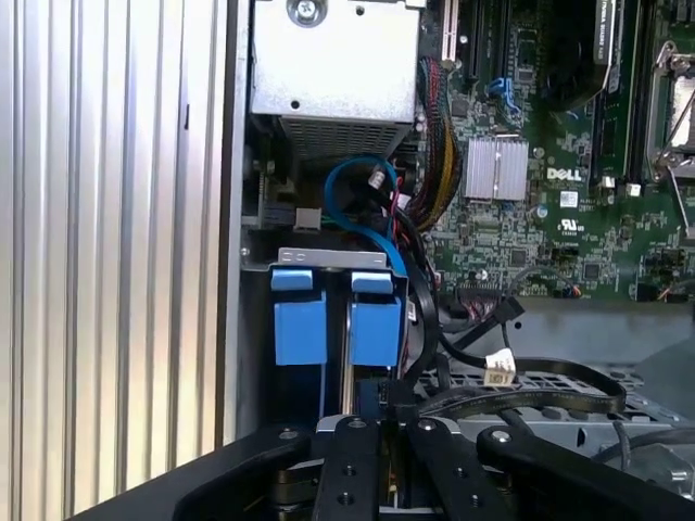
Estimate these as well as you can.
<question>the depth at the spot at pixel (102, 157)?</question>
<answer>About 31.7 centimetres from the camera.</answer>
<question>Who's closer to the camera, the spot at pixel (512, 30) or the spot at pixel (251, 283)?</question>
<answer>Closer: the spot at pixel (251, 283)</answer>
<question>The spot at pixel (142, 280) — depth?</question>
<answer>Around 32.5 centimetres.</answer>
